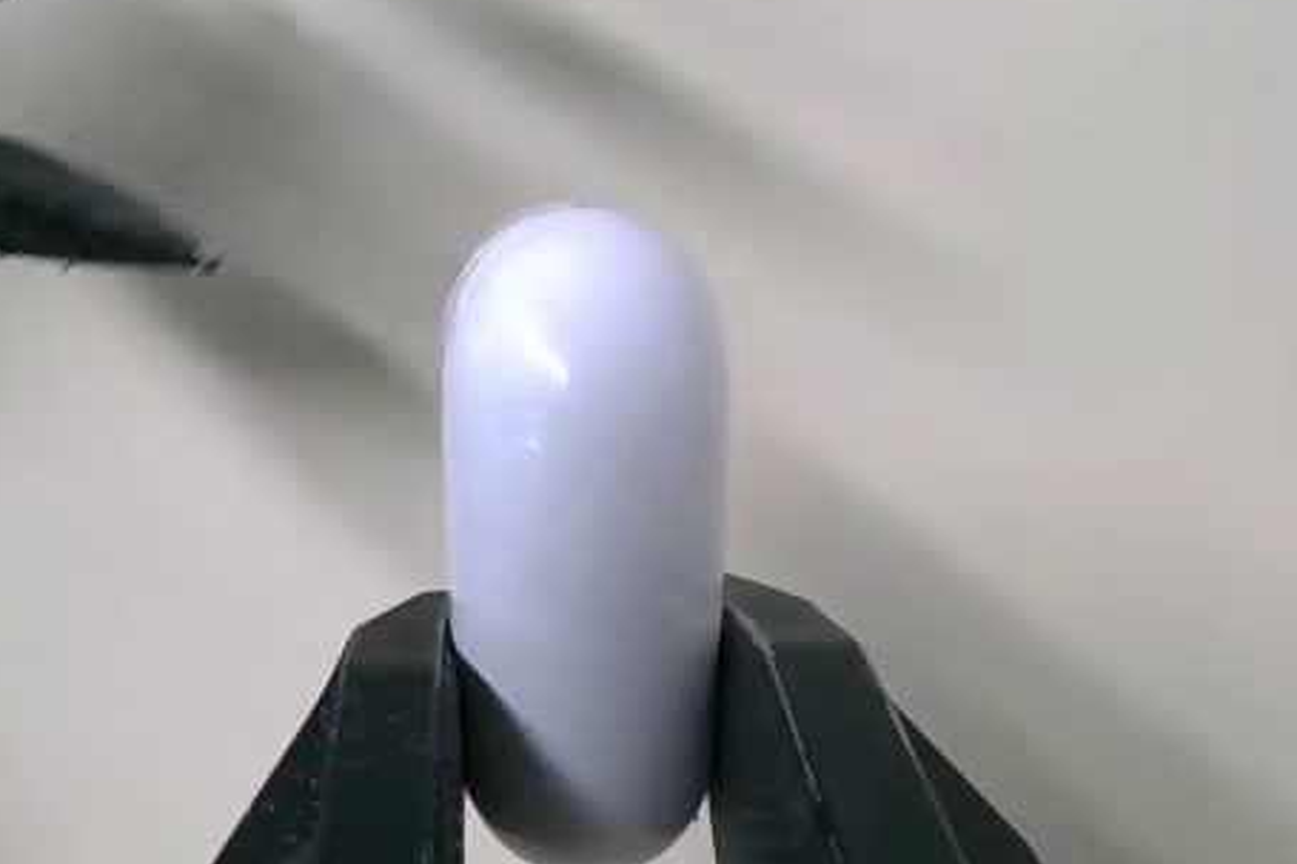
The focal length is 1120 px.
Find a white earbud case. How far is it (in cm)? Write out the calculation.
Location: (588, 474)
Edges: (446, 540), (722, 540)
Apparent span = 722 - 446 = 276 px
Real span: about 2.0 cm
Depth = focal length * real span / apparent span = 1120 * 2.0 / 276 = 8.1 cm
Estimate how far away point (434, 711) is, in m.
0.072
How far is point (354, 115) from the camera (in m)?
0.245
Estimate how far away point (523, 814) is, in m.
0.082
